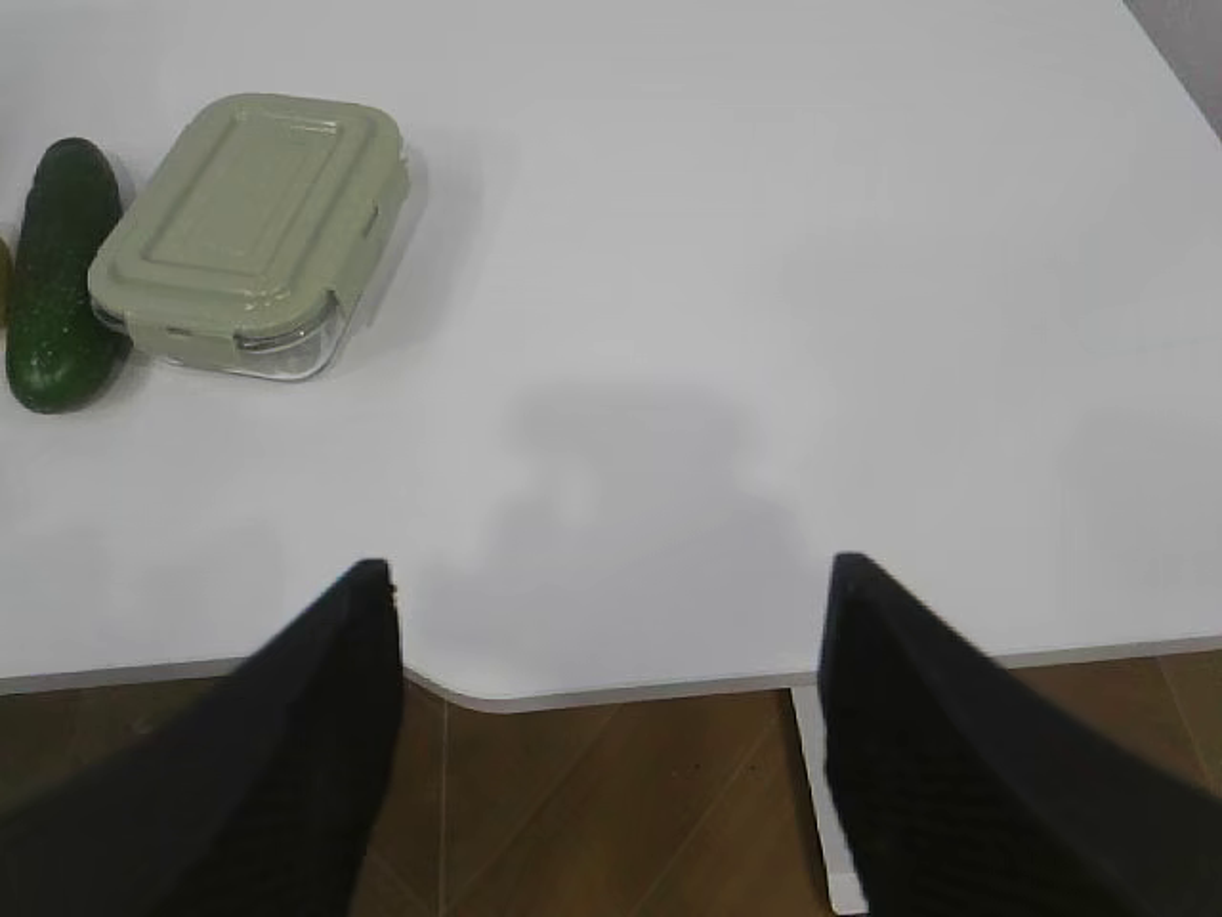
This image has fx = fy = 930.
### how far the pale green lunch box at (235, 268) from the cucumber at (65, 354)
Best guess: 86 mm.

